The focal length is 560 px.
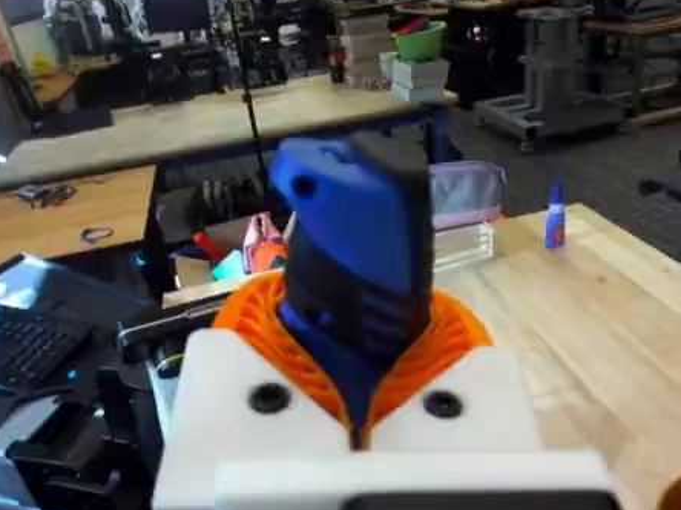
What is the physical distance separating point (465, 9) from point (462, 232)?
13.928 ft

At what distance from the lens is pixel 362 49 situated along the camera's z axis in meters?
2.794

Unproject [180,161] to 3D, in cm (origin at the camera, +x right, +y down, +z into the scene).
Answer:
(-63.6, -37.3, 222.9)

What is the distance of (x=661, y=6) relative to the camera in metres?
4.434

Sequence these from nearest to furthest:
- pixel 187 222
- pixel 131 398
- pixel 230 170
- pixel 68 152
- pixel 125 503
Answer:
1. pixel 131 398
2. pixel 125 503
3. pixel 68 152
4. pixel 187 222
5. pixel 230 170

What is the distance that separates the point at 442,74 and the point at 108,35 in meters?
3.218

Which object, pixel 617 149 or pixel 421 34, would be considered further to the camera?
pixel 617 149

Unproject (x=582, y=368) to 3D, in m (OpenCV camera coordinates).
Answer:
(0.295, 0.139, 0.686)

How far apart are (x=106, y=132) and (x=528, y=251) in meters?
2.262

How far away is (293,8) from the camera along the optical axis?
4.381m

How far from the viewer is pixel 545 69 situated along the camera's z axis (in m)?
4.150

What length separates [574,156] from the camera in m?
3.936

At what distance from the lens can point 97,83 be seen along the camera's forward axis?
4134 mm

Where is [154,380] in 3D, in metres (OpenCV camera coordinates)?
(-0.099, 0.067, 0.300)

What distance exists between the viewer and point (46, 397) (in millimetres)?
430

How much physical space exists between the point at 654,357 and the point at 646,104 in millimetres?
4721

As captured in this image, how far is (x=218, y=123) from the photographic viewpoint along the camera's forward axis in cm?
253.0

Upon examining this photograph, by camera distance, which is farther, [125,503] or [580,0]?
[580,0]

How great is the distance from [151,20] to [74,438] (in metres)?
4.237

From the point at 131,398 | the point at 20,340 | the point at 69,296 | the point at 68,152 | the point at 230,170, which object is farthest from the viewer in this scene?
the point at 230,170

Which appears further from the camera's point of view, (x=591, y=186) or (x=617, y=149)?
(x=617, y=149)

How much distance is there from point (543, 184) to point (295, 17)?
228.6 cm

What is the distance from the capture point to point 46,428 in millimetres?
394
